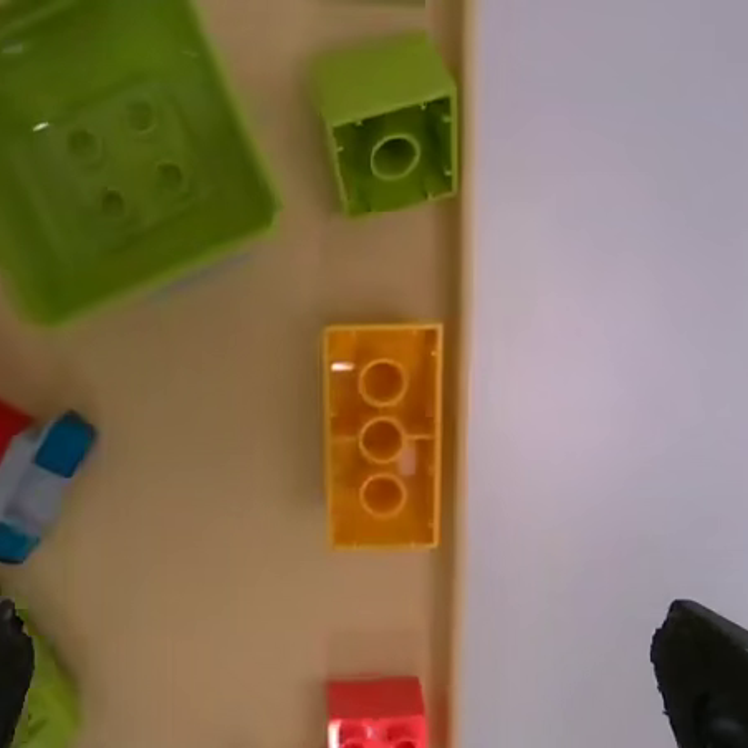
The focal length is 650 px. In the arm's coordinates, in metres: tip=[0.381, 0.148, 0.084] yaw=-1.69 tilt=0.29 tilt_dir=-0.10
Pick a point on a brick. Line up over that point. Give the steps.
Brick: pixel (384, 437)
Going straight down, the gripper lands at: (338, 476)
Gap right in the image ≈ 0.013 m
Gap up in the image ≈ 0.011 m
Image right, in the arm's axes = (cos(yaw), sin(yaw)) = (cos(-1.69), sin(-1.69)) = (-0.119, -0.993)
Image up, in the arm's axes = (-sin(yaw), cos(yaw)) = (0.993, -0.119)
Move = gap right * image right + gap up * image up = 0.013 * (-0.119, -0.993) + 0.011 * (0.993, -0.119) = (0.009, -0.014) m
Target = tip + move = (0.381, 0.148) + (0.009, -0.014) = (0.390, 0.134) m
Distance to move = sqrt(0.009^2 + (-0.014)^2) = 0.017 m
Lined up to begin with (within 0.02 m)? 0.017 < 0.02, so yes
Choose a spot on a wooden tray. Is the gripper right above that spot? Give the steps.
Wooden tray: pixel (204, 530)
Going straight down, the gripper lands at: (338, 476)
Gap right in the image ≈ -0.042 m
Gap up in the image ≈ -0.024 m
Image right, in the arm's axes = (cos(yaw), sin(yaw)) = (cos(-1.69), sin(-1.69)) = (-0.119, -0.993)
Image up, in the arm's axes = (-sin(yaw), cos(yaw)) = (0.993, -0.119)
Move = gap right * image right + gap up * image up = -0.042 * (-0.119, -0.993) + (-0.024) * (0.993, -0.119) = (-0.019, 0.045) m
Target = tip + move = (0.381, 0.148) + (-0.019, 0.045) = (0.362, 0.193) m
Distance to move = sqrt((-0.019)^2 + 0.045^2) = 0.049 m
Lined up (within 0.02 m)? 0.049 >= 0.02, so no
